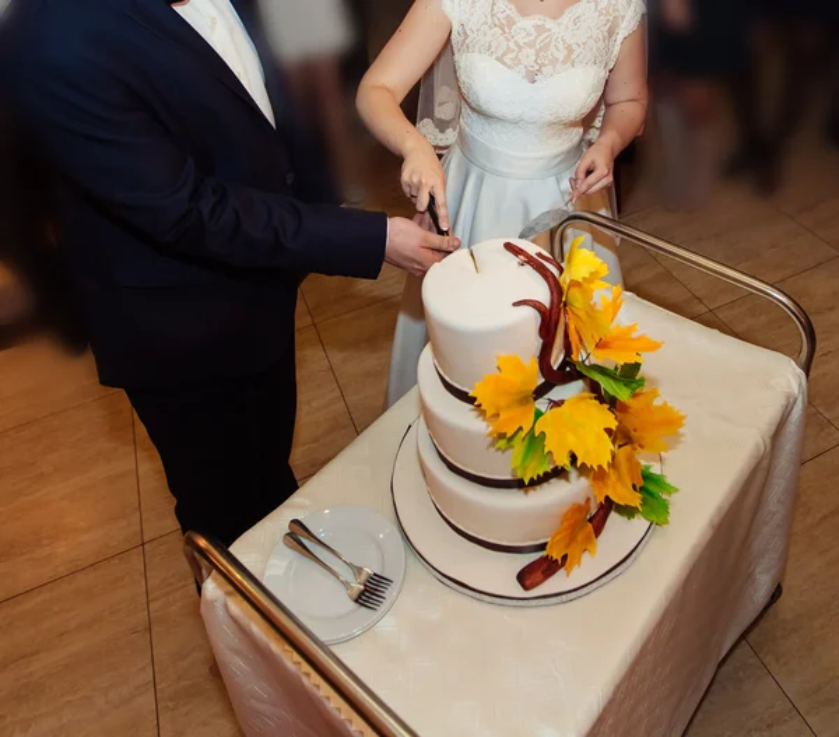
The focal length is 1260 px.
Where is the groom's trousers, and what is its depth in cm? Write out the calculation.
Pixel: (224, 446)
Edge pixels: (217, 537), (231, 379)
Apparent size = √((231 - 217)² + (537 - 379)²) = 159 px
Physical size ≈ 28.1 cm
Distance from the camera = focal length × physical size / apparent size = 1260 × 28.1 / 159 = 222.7 cm
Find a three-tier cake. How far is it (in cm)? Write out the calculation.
Pixel: (455, 416)
Edge pixels: (474, 248), (499, 547)
Apparent size = √((499 - 474)² + (547 - 248)²) = 300 px
Physical size ≈ 37.6 cm
Distance from the camera = focal length × physical size / apparent size = 1260 × 37.6 / 300 = 157.9 cm
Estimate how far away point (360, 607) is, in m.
1.679
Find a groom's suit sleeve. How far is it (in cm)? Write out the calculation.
Pixel: (178, 186)
Edge pixels: (18, 91), (374, 276)
Apparent size = √((374 - 18)² + (276 - 91)²) = 401 px
Physical size ≈ 54.1 cm
Distance from the camera = focal length × physical size / apparent size = 1260 × 54.1 / 401 = 170.0 cm
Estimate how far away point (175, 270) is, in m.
1.891
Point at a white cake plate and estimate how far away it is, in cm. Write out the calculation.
Pixel: (499, 565)
Edge pixels: (396, 515), (611, 579)
Apparent size = √((611 - 396)² + (579 - 515)²) = 224 px
Physical size ≈ 30.2 cm
Distance from the camera = focal length × physical size / apparent size = 1260 × 30.2 / 224 = 169.9 cm
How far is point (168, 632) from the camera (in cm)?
256.3
